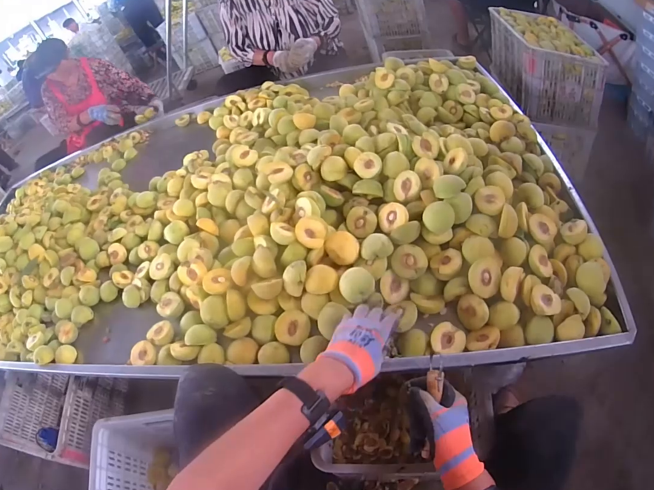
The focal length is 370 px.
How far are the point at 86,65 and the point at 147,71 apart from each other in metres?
2.95

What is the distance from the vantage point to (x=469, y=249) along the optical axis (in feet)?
2.09

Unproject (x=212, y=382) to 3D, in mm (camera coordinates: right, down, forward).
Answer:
(-156, 191, 476)

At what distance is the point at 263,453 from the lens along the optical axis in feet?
1.20

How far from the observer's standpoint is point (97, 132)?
5.477 ft

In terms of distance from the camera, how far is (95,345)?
74.0 cm

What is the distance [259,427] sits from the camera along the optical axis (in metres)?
0.38

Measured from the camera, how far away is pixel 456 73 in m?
0.99

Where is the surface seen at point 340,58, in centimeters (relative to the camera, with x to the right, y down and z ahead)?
(12.6, -101.0, 184.8)

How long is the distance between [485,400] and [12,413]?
1446 mm

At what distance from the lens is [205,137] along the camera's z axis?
53.07 inches

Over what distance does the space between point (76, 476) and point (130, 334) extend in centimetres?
78.3

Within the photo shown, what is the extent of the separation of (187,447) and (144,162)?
117.4 centimetres

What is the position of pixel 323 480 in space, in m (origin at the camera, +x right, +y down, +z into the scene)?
(0.020, 0.600, 0.830)

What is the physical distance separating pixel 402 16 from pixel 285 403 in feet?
7.36

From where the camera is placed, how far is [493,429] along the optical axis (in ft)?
1.90

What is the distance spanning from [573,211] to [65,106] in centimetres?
216.4

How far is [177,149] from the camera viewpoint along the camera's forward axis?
1.33 m
